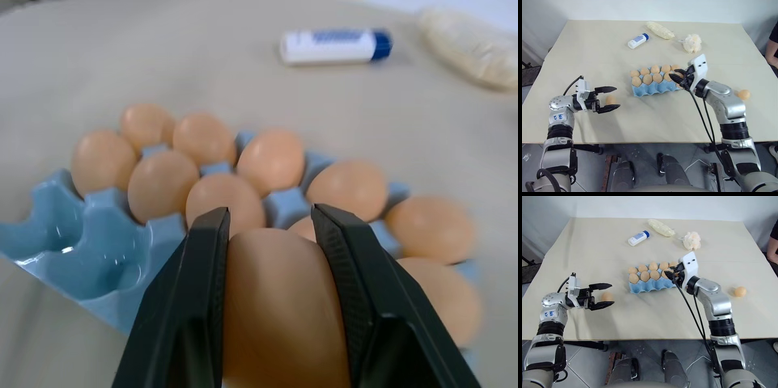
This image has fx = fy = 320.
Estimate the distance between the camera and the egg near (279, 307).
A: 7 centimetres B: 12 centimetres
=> A
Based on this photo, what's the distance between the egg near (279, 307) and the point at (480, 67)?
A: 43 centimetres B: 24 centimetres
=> A
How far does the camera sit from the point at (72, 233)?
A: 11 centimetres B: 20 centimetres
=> B
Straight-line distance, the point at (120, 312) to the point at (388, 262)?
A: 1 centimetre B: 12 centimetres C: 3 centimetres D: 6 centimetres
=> B
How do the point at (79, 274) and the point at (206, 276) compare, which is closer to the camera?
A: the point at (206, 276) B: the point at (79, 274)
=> A
